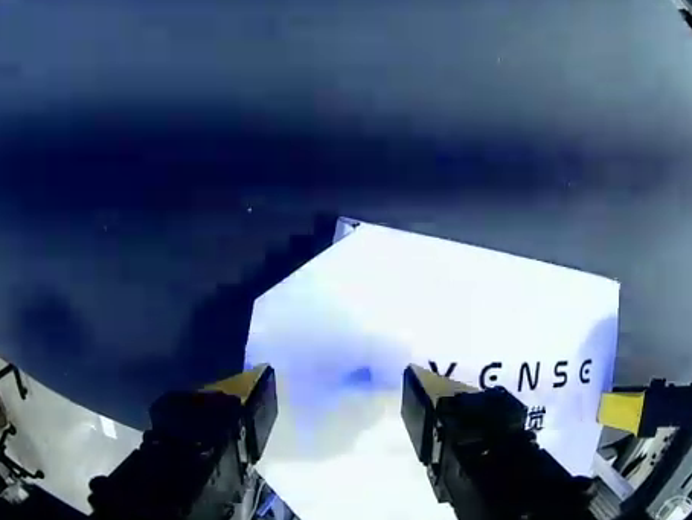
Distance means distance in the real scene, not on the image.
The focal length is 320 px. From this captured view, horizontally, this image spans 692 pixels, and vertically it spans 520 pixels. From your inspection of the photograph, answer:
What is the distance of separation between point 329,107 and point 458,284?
0.384 feet

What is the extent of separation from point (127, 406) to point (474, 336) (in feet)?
0.806

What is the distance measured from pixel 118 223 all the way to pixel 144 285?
1.70 inches

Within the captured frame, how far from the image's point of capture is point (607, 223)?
0.199m

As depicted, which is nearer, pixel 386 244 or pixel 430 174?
pixel 386 244

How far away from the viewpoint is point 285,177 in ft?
0.563

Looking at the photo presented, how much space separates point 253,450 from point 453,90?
0.683 ft

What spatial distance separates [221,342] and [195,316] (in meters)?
0.023

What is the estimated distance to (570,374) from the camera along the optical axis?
15.8 cm

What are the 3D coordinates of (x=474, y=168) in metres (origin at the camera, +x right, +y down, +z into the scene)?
(0.079, -0.056, 0.181)

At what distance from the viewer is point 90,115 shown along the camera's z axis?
0.489ft

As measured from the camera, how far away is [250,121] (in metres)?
0.164

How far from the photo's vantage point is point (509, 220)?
0.620ft

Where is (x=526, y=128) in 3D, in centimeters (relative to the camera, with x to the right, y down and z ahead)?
(12.2, -8.7, 17.9)

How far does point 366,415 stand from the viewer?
0.135 metres

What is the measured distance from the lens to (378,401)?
136mm

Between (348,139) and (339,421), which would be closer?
(339,421)

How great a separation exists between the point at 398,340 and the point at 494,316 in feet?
0.175

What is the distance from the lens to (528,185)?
7.33 inches

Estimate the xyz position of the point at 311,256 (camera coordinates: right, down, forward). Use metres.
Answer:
(-0.019, -0.002, 0.181)
